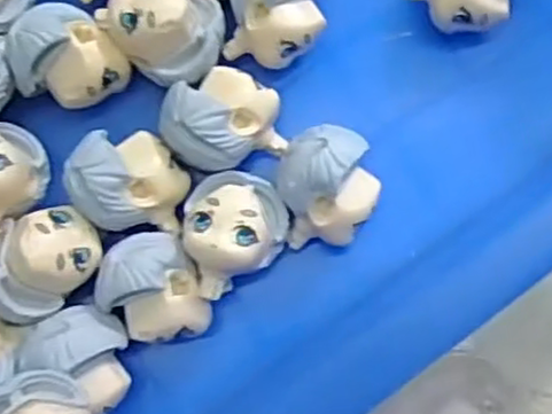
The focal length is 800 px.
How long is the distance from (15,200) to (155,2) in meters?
0.055

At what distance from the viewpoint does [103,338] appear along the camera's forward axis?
182 mm

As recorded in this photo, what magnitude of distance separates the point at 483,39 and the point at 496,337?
79mm

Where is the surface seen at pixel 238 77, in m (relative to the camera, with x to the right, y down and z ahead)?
(-0.009, -0.031, 0.189)

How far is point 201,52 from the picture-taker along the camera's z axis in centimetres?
19.0

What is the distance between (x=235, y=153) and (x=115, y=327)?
48 mm

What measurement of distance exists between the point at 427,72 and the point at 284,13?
1.72 inches

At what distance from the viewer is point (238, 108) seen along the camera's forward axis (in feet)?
0.604

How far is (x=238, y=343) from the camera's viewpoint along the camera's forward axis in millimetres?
197

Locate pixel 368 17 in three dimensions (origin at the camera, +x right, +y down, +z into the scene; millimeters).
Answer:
(25, -50, 208)

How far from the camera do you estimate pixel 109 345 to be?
0.596 ft

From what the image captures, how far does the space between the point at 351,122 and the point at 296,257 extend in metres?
0.038

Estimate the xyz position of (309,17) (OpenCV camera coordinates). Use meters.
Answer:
(0.008, -0.046, 0.190)

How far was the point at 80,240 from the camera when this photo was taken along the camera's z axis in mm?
185

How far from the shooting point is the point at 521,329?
190 millimetres

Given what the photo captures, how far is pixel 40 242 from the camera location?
0.179m

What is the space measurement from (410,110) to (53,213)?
0.092 meters

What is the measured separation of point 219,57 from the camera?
0.198 meters
